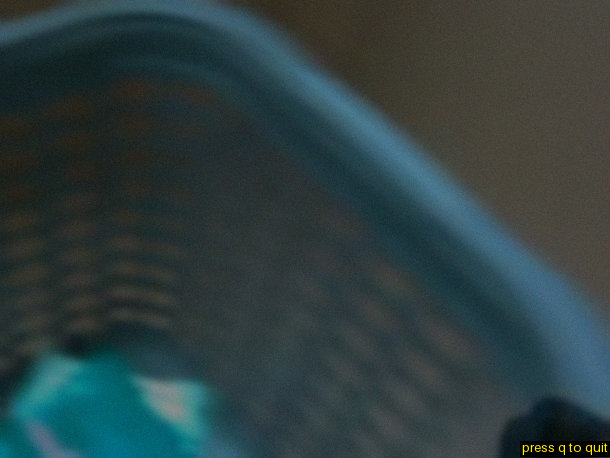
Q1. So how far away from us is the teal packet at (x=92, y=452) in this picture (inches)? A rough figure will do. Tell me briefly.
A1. About 17 inches.

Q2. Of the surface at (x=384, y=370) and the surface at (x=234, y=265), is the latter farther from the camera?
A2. Yes.

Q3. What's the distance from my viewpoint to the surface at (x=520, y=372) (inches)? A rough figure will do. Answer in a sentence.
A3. The surface at (x=520, y=372) sits about 12 inches away.

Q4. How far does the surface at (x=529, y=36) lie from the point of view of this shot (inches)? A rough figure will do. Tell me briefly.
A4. 24 inches or so.

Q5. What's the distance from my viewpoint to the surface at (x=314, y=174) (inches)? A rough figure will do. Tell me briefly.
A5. Somewhere near 14 inches.

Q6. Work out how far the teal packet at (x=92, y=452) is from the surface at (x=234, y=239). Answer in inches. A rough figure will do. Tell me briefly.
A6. approx 6 inches

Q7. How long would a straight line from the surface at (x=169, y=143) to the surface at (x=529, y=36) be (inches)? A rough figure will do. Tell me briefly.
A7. Around 13 inches.

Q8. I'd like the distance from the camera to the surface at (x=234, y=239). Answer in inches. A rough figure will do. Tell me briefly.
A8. Around 17 inches.

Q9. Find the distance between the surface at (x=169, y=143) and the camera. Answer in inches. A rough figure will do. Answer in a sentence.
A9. The camera is 16 inches from the surface at (x=169, y=143).

